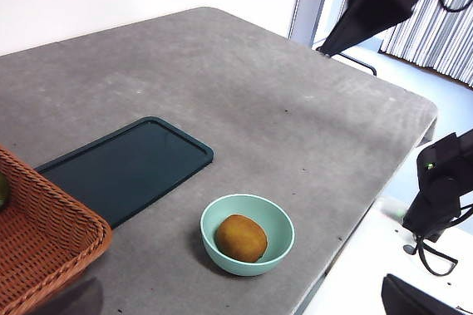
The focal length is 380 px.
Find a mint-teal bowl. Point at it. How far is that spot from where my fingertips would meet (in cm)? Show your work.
Where the fingertips would meet: pixel (246, 286), depth: about 12.3 cm
Mint-teal bowl: pixel (277, 224), depth: about 50.7 cm
Ahead = object depth - fingertip depth = 50.7 - 12.3 = 38.4 cm
Right of the fingertips: about 4.4 cm
Down from the fingertips: about 0.9 cm
Total distance = sqrt(ahead^2 + right^2 + down^2) = sqrt(38.4^2 + 4.4^2 + 0.9^2) = 38.7 cm
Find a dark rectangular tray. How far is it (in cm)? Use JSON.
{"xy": [125, 169], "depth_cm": 59.0}
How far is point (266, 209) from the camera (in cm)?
51.6
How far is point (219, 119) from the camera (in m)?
0.747
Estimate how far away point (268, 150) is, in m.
0.698
